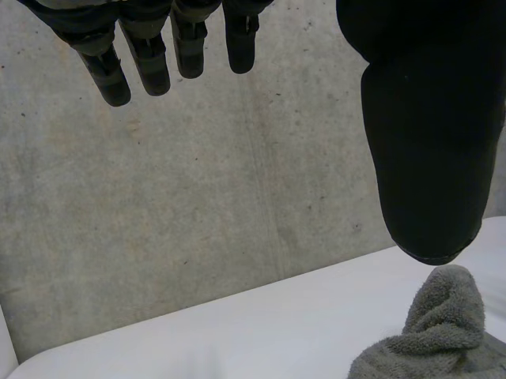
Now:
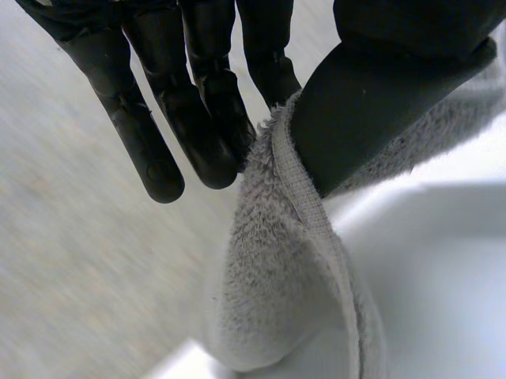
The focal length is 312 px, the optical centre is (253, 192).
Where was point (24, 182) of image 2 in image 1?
[124, 122]
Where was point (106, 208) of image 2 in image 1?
[174, 166]
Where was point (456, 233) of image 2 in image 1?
hidden
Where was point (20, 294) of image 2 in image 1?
[88, 205]
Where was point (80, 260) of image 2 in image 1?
[138, 199]
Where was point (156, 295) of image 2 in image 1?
[184, 252]
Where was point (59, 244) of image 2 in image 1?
[129, 179]
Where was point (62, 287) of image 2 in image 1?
[118, 214]
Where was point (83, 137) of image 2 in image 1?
[179, 103]
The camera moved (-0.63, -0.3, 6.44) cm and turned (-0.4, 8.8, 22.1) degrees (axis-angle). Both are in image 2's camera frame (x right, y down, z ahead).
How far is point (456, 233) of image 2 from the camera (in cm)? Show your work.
In image 1: hidden, so can't triangulate
Estimated depth ≈ 50.6 cm
